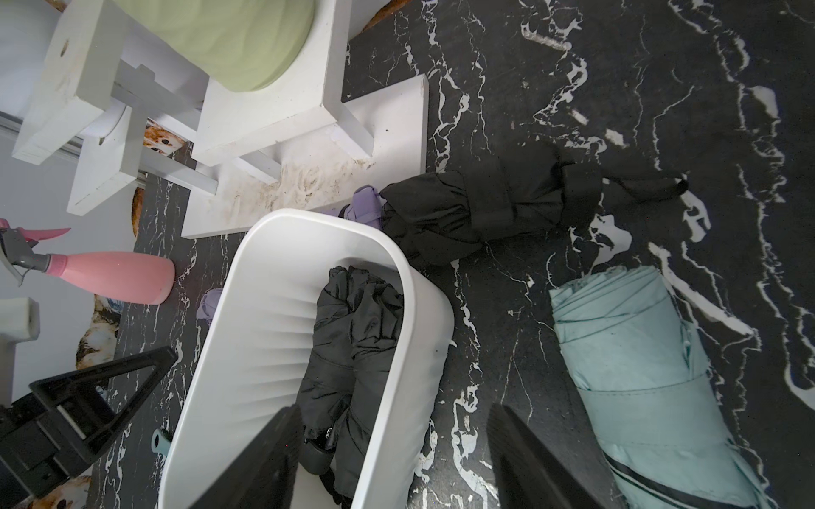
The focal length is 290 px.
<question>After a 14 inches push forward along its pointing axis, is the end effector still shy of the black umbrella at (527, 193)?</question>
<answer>No.</answer>
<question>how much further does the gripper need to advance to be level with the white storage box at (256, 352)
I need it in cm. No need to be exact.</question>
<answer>That'd be 13 centimetres.</answer>
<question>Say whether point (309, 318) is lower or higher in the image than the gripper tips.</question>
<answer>Point (309, 318) is higher in the image.</answer>
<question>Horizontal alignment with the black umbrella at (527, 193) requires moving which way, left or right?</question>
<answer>Right.</answer>
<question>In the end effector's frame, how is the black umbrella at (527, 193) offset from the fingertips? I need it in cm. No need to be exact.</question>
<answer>Shift 10 centimetres right, 3 centimetres up and 15 centimetres forward.</answer>
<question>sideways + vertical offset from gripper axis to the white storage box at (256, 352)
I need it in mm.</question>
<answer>Go 128 millimetres left and 99 millimetres down.</answer>
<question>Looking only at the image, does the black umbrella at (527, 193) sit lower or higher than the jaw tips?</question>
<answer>The black umbrella at (527, 193) is higher in the image.</answer>
